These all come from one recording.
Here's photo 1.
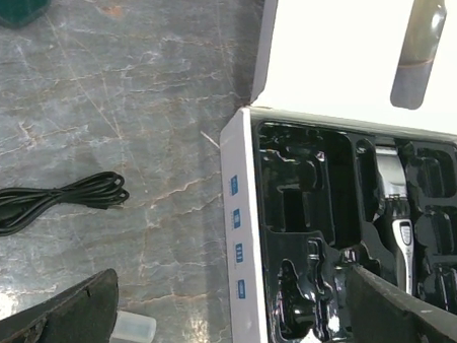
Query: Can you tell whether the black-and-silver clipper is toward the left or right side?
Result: right
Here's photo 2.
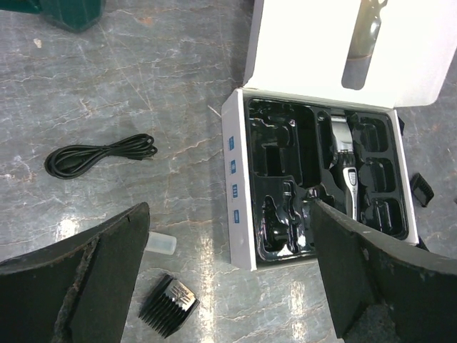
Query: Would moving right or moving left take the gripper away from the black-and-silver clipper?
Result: left
